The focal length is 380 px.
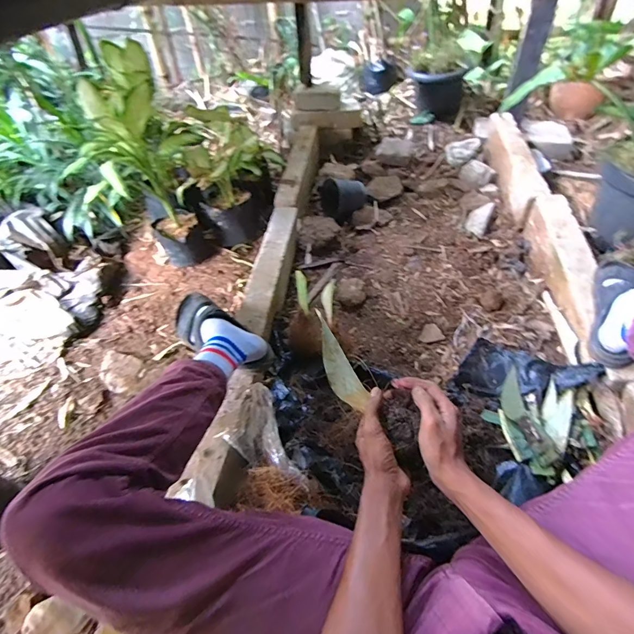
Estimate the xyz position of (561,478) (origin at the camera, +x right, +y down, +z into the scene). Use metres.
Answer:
(0.455, 0.301, 0.711)

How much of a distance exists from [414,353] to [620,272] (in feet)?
1.61

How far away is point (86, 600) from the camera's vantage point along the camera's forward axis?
1.136ft

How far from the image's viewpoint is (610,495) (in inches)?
15.78

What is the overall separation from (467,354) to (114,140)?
43.68 inches

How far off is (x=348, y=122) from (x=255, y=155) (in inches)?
18.84

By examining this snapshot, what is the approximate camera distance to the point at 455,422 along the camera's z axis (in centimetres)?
48.0

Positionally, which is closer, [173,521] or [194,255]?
[173,521]

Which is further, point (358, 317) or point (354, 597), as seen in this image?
point (358, 317)

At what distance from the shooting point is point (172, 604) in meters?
0.36

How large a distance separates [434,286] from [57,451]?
1082 millimetres

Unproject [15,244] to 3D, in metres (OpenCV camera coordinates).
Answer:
(-0.938, -0.226, 1.189)

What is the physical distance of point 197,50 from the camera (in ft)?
7.54

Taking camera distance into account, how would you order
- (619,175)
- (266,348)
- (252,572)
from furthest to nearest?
(619,175) > (266,348) > (252,572)

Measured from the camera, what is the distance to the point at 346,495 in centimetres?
66.1

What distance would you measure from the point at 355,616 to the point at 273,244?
0.93m

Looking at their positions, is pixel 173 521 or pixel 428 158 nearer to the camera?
pixel 173 521

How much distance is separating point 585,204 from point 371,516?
1.56 meters

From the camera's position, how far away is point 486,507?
1.367 ft

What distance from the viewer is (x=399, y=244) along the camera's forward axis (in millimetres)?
1338

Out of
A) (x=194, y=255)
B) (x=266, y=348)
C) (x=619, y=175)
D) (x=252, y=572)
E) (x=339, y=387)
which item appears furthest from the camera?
(x=194, y=255)

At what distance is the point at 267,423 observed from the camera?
733mm

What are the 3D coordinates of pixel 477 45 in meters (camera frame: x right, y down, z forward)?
(0.798, -1.349, 1.898)
